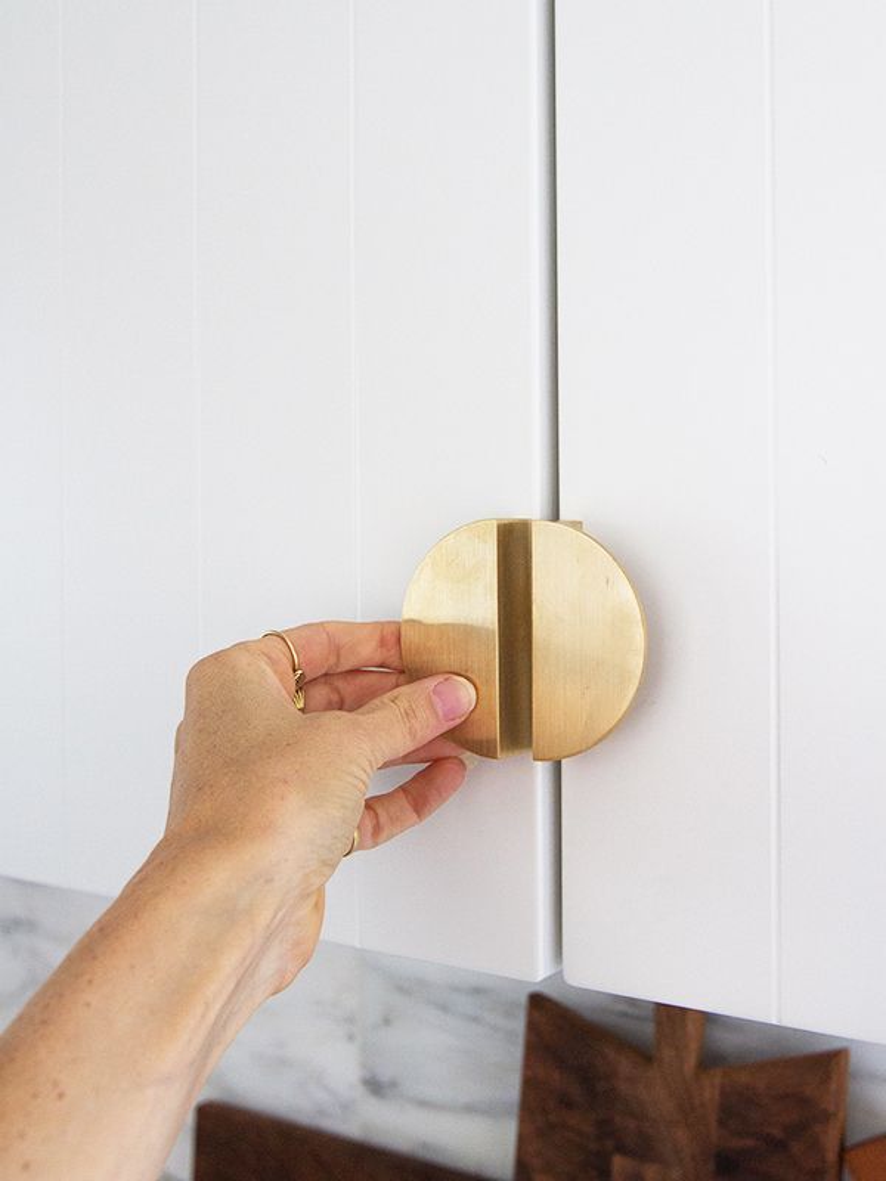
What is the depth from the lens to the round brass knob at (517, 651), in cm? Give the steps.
Edges: (401, 640), (646, 640)
Actual span across the line of sight: about 11.1 cm
Span in the image = 646 - 401 = 245 px
Focal length: about 1150 px
Distance from the camera = focal length * actual span / span in the image = 1150 * 11.1 / 245 = 52.1 cm
